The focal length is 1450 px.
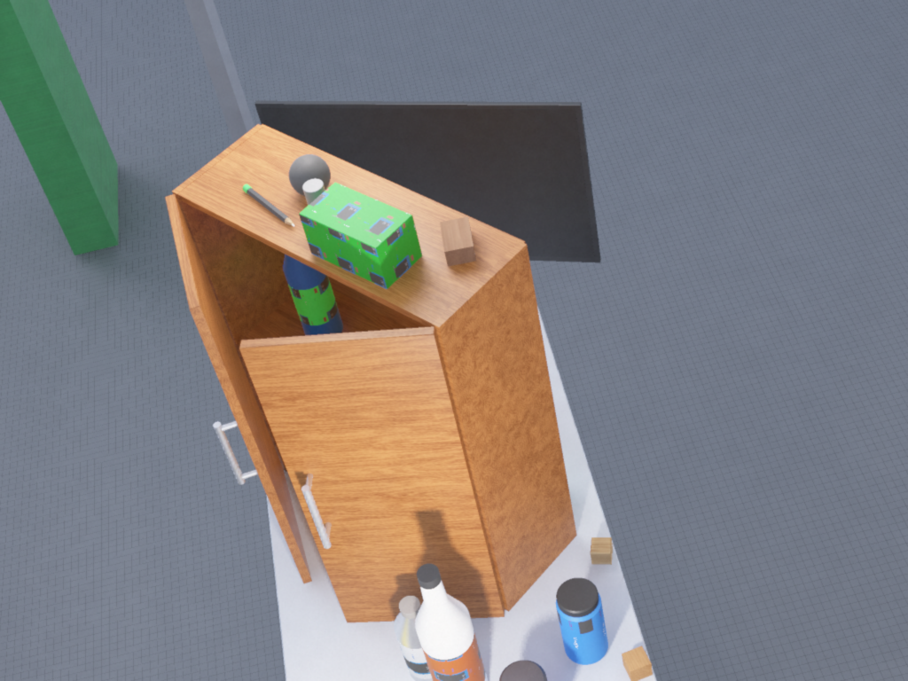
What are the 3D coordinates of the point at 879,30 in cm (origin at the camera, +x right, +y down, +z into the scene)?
(127.5, -92.9, 433.5)

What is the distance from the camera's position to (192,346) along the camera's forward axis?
152.43 inches

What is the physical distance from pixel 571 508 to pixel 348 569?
14.07 inches

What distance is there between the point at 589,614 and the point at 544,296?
183.2 cm

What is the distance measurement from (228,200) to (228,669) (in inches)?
58.24

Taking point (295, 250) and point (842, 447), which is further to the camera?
point (842, 447)

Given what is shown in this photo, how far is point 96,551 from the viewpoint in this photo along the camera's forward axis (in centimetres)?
343.4

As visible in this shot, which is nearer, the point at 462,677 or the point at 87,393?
the point at 462,677

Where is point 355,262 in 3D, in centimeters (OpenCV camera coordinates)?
(-12.5, -9.9, 182.1)

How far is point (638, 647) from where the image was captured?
2077mm

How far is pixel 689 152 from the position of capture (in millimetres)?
4090

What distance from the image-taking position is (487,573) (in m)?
2.103

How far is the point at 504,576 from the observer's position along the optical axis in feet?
7.009

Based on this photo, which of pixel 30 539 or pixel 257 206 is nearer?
pixel 257 206

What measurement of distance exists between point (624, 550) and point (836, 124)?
61.07 inches

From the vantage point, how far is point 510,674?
197.8 cm

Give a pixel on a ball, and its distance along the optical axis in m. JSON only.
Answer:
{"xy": [309, 171], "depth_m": 1.926}

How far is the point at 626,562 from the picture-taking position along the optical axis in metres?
3.167
